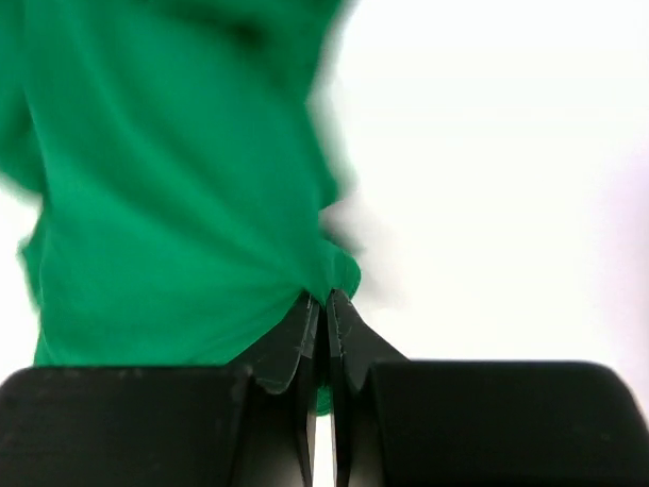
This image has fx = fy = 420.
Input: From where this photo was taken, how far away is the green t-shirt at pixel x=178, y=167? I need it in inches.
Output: Its depth is about 7.0 inches.
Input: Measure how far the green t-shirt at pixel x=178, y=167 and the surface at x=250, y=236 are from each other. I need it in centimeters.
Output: Somewhere around 4.3 centimeters.
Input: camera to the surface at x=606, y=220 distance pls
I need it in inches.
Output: 8.9 inches, roughly.
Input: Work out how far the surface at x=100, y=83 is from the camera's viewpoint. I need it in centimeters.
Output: 17.2 centimeters, roughly.
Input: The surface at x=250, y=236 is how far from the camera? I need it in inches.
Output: That's 6.9 inches.
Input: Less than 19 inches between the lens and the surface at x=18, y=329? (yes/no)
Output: yes
